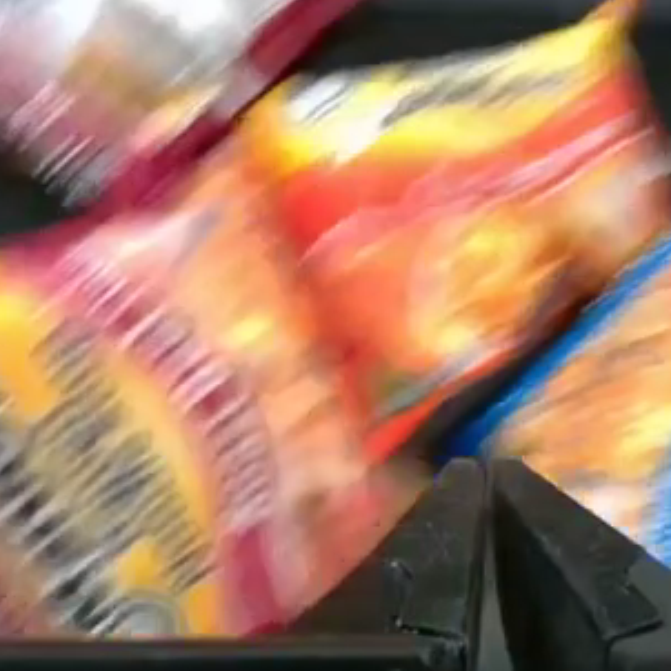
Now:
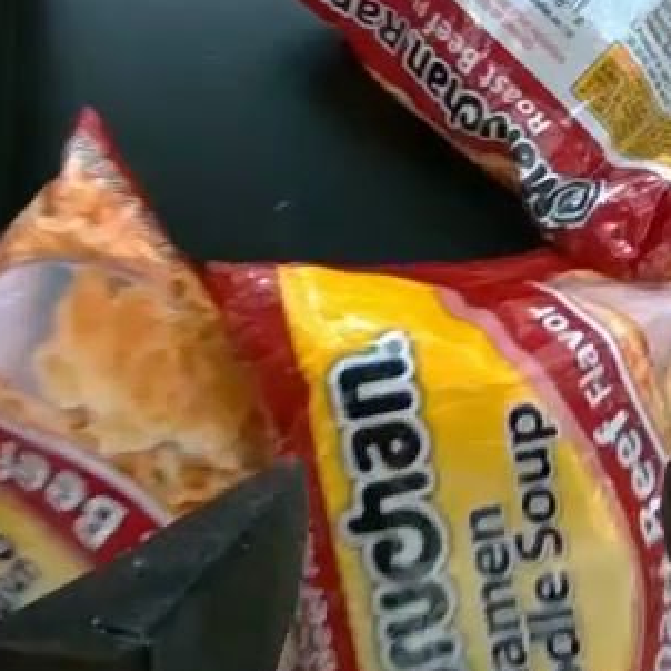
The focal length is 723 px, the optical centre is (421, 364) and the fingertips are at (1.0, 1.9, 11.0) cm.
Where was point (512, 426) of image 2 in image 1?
[51, 347]
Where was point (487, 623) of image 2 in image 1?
[93, 489]
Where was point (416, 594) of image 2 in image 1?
[17, 488]
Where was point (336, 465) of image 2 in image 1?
out of view
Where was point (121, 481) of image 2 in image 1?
out of view
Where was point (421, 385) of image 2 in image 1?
out of view
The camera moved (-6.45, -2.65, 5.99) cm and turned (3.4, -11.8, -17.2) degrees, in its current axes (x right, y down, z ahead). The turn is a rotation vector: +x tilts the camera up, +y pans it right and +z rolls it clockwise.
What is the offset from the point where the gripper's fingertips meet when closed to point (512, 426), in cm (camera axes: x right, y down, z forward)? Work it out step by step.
Match in image 1: (51, 347)
Lens distortion: small
Corrected for the turn = (51, 347) rotated by (-3.4, 11.8, 17.2) degrees = (235, 310)
Disparity in x = 235 − 512 = -277 px
Pixels from centre = 235 − 421 = -186 px
Depth = (focal length × move right − pixels from centre × move ahead) ÷ disparity = (723 × (-6.45) − (-186) × 5.99) ÷ (-277) = (-4663.35 − (-1114.14)) ÷ (-277) = -3549.21 ÷ (-277) = 12.8 cm
Right of the camera = (x − centre x) × depth ÷ focal length = (512 − 421) × 12.8 ÷ 723 = 1.6 cm
Down from the camera = (y − centre y) × depth ÷ focal length = (426 − 364) × 12.8 ÷ 723 = 1.1 cm
From the fingertips = (right, down, depth) − fingertips = (1.6, 1.1, 12.8) − (1.0, 1.9, 11.0) = (0.6, -0.8, 1.8) cm
Would the fingertips close on that exact spot? no
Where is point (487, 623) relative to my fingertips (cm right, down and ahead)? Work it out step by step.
Match in image 1: (93, 489)
Lens distortion: small
Corrected for the turn = (93, 489) rotated by (-3.4, 11.8, 17.2) degrees = (229, 447)
Disparity in x = 229 − 487 = -258 px
Pixels from centre = 229 − 421 = -192 px
Depth = (focal length × move right − pixels from centre × move ahead) ÷ disparity = (723 × (-6.45) − (-192) × 5.99) ÷ (-258) = (-4663.35 − (-1150.08)) ÷ (-258) = -3513.27 ÷ (-258) = 13.6 cm
Right of the camera = (x − centre x) × depth ÷ focal length = (487 − 421) × 13.6 ÷ 723 = 1.2 cm
Down from the camera = (y − centre y) × depth ÷ focal length = (623 − 364) × 13.6 ÷ 723 = 4.9 cm
From the fingertips = (right, down, depth) − fingertips = (1.2, 4.9, 13.6) − (1.0, 1.9, 11.0) = (0.2, 3.0, 2.6) cm
Would the fingertips close on that exact spot? no
